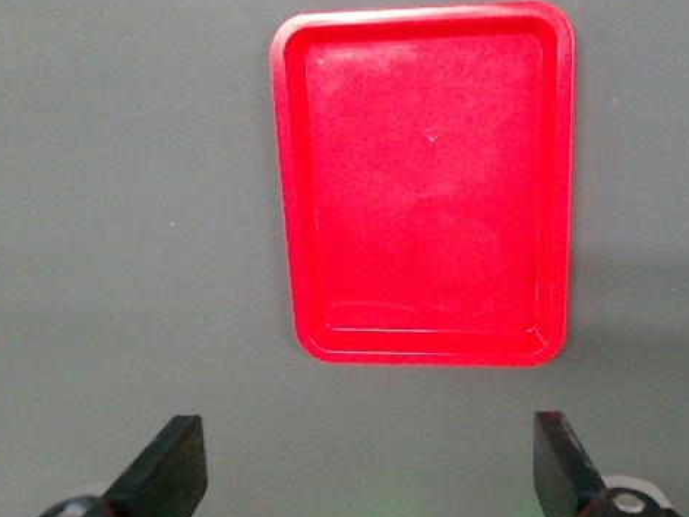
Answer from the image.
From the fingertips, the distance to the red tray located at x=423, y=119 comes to 40.5 centimeters.
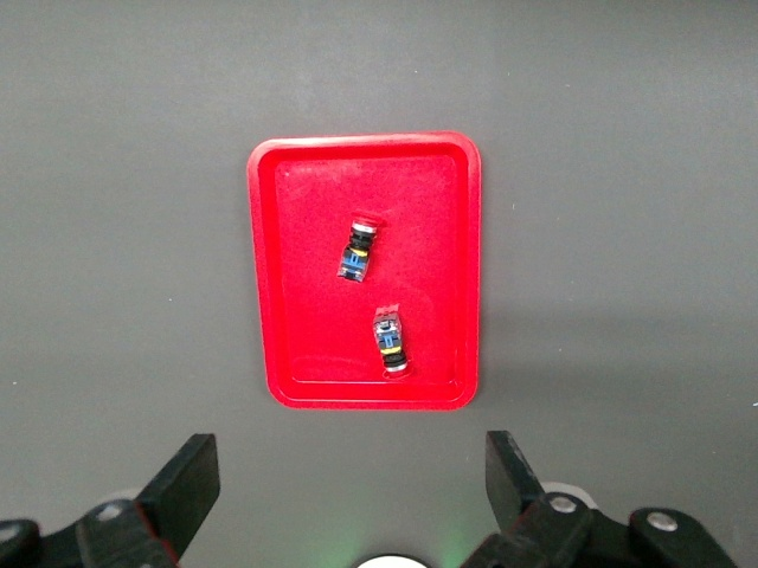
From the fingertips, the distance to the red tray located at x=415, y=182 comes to 42.3 centimeters.
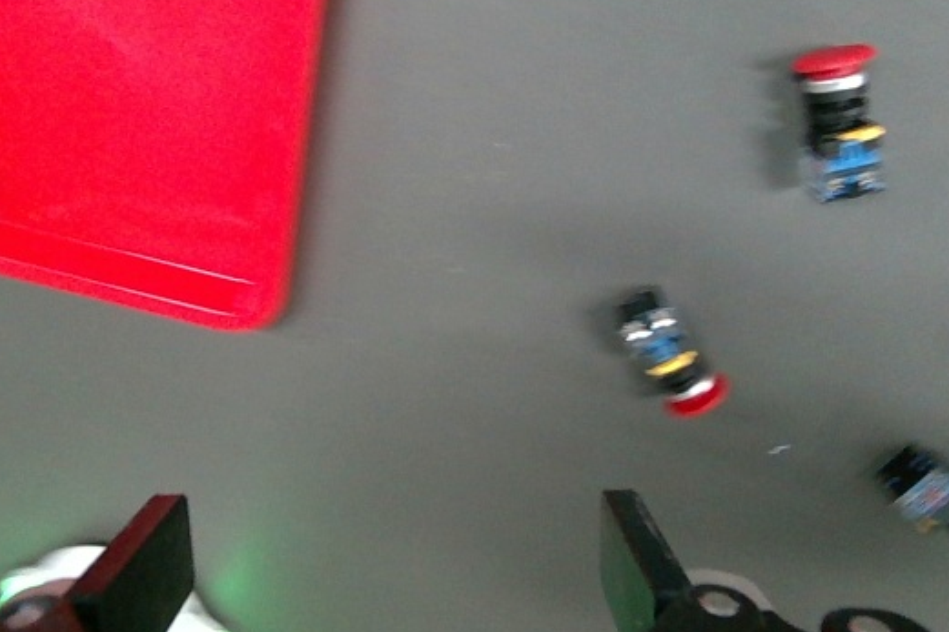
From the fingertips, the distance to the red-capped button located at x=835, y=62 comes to 33.3 centimeters.
